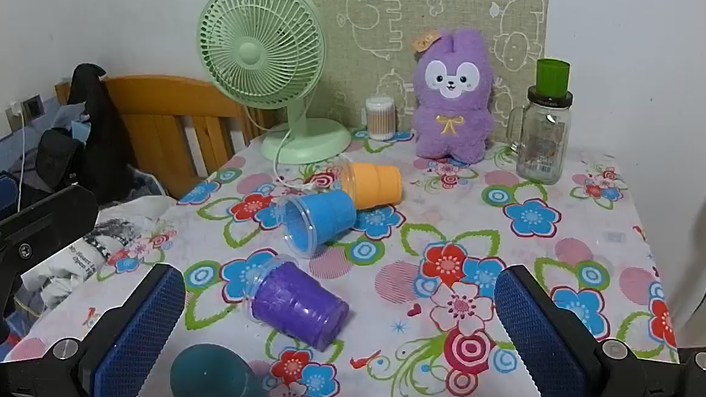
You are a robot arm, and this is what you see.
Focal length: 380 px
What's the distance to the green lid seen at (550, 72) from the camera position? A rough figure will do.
The green lid seen at (550, 72) sits about 47 centimeters away.
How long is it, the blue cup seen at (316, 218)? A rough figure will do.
Roughly 9 centimeters at its longest.
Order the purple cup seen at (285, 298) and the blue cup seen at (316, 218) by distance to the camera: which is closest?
I'd say the purple cup.
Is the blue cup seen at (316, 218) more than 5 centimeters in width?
Yes
